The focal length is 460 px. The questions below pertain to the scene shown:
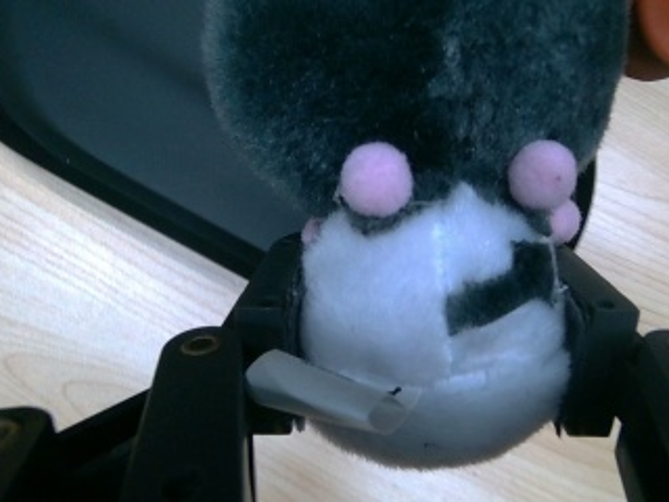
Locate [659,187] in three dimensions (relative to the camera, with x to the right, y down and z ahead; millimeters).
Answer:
(166, -33, 216)

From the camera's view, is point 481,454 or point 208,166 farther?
point 208,166

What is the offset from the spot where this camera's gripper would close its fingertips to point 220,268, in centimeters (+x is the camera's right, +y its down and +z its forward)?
(-7.3, 0.2, 11.3)

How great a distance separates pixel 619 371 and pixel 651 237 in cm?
18.7

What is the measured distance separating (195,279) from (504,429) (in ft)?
0.593

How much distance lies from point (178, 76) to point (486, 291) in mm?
201

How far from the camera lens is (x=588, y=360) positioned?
7.2 centimetres

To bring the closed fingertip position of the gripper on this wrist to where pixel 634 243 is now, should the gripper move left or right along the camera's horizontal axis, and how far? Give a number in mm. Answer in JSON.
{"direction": "right", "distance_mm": 133}

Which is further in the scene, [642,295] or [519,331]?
[642,295]

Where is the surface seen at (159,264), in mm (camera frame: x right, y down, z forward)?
(-82, 6, 225)

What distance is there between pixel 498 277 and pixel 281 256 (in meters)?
0.046

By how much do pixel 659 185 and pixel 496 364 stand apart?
0.691ft

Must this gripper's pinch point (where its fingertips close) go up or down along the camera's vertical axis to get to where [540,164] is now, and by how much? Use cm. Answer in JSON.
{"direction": "up", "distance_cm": 1.9}

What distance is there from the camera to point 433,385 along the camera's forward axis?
67 mm

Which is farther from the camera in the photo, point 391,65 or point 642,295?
point 642,295

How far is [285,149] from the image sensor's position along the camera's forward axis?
2.72 inches

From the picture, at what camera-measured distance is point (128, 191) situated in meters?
0.223

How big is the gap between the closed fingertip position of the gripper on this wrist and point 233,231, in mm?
130

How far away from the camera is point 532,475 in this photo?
221 millimetres

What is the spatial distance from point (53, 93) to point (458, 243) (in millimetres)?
228

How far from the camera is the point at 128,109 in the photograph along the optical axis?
221 mm

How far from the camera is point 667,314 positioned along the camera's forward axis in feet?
0.712

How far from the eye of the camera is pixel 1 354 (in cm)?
22.8

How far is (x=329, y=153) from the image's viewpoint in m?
0.067

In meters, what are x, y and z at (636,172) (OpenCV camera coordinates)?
(0.153, -0.040, 0.216)
